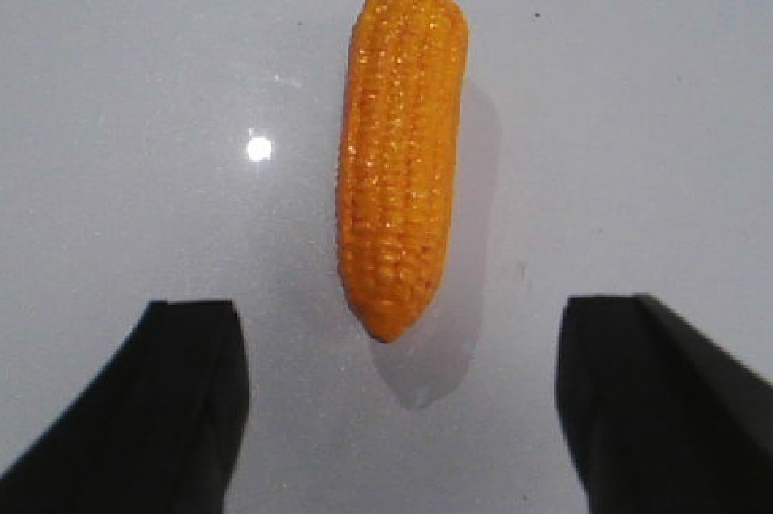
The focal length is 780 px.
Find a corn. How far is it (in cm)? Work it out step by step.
Location: (410, 34)
Endpoints: (340, 158), (454, 169)
Size in the image = sqrt((454 - 340)^2 + (169 - 158)^2) = 115 px
True size: about 4.0 cm
Depth = focal length * true size / size in the image = 780 * 4.0 / 115 = 27.1 cm
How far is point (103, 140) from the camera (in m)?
0.328
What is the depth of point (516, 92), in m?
0.325
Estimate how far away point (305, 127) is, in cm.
32.5
